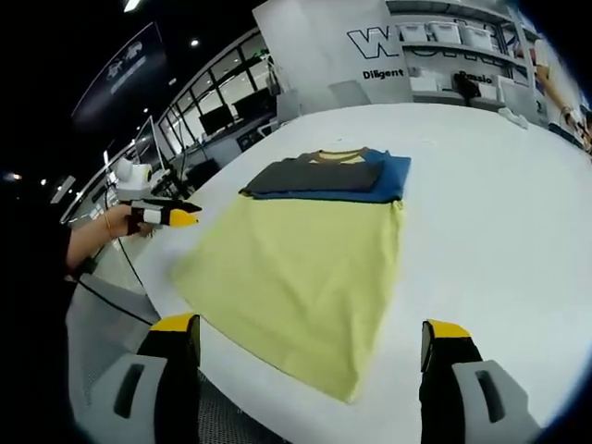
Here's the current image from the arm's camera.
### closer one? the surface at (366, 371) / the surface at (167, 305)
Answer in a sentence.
In the depth comparison of the surface at (366, 371) and the surface at (167, 305), the closer one is the surface at (366, 371).

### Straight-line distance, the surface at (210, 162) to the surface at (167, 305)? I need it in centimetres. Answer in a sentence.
Between the surface at (210, 162) and the surface at (167, 305), the distance is 255 centimeters.

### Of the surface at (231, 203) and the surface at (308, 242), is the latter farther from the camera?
no

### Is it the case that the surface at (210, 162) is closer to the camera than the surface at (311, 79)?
no

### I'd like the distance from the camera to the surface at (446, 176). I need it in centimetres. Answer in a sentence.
The surface at (446, 176) is at a depth of 26 centimeters.

